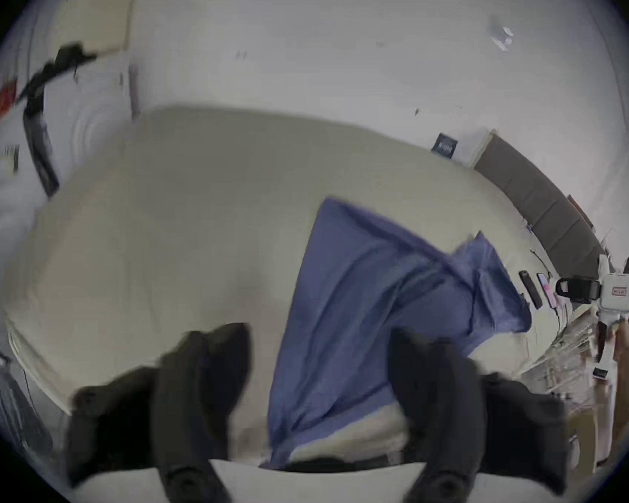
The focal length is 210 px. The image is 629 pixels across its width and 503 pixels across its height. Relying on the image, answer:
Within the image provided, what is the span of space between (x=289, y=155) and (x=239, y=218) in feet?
0.970

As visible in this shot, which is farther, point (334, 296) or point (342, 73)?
point (342, 73)

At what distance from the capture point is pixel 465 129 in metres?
0.965

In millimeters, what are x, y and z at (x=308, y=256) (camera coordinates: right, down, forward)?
(-9, 9, 355)

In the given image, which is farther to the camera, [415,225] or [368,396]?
[415,225]

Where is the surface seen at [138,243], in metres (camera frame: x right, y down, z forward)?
(-0.312, -0.008, 0.288)

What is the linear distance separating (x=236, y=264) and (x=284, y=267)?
0.254ft

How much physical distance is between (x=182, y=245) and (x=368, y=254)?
32.8 cm

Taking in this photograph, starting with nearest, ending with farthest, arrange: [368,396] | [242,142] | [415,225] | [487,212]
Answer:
1. [368,396]
2. [415,225]
3. [242,142]
4. [487,212]

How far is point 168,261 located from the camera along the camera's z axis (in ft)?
0.947

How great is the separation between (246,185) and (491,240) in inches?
30.24

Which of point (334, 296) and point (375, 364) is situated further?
point (334, 296)

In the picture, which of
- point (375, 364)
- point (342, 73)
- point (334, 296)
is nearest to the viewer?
point (375, 364)

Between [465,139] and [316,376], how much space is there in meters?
1.558

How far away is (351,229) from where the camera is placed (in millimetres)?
404

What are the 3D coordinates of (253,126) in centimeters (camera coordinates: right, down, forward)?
(-23.6, -46.8, 67.9)

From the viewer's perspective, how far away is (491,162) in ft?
3.102

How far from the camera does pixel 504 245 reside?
0.555 metres

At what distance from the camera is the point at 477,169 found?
3.496ft

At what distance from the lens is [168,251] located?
0.298m

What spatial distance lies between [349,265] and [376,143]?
2.426ft

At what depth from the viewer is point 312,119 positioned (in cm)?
89.3

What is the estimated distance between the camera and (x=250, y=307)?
28.4 centimetres
